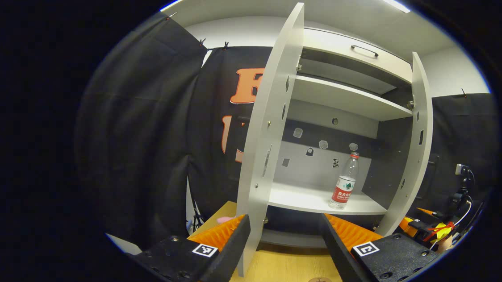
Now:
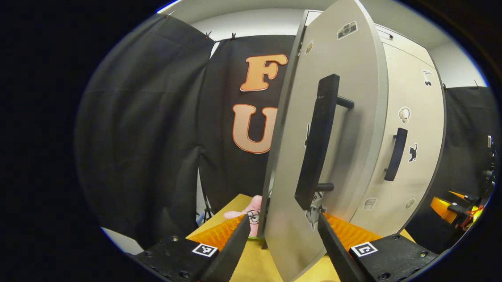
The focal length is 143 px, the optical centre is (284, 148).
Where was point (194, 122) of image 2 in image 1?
[184, 131]
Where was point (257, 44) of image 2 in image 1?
[248, 56]
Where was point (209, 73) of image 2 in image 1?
[200, 83]
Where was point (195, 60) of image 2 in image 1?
[188, 69]
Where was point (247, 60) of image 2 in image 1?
[238, 71]
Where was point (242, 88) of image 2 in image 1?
[232, 100]
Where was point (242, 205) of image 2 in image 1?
[231, 211]
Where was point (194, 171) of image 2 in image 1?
[183, 179]
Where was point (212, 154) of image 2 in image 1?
[201, 163]
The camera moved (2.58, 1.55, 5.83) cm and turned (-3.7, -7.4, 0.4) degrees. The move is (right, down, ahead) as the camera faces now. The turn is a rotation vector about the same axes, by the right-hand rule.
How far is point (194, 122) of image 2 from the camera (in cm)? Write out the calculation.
Match in image 1: (184, 131)
Lens distortion: too large to triangulate
Estimated depth ≈ 73.5 cm
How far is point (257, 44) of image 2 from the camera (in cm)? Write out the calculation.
Match in image 1: (248, 56)
Lens distortion: too large to triangulate
Estimated depth ≈ 73.5 cm
